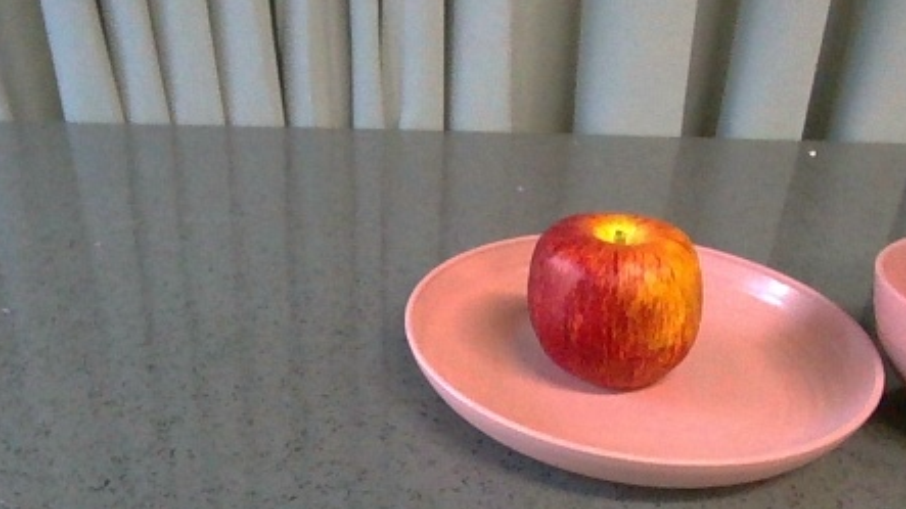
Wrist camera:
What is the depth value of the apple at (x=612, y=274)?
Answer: Close to 31.0cm.
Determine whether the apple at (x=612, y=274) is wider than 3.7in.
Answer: nope
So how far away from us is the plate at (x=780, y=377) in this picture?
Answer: Roughly 34.6cm.
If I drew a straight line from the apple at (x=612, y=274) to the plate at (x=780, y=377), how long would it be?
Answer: Best guess: 9.6cm.
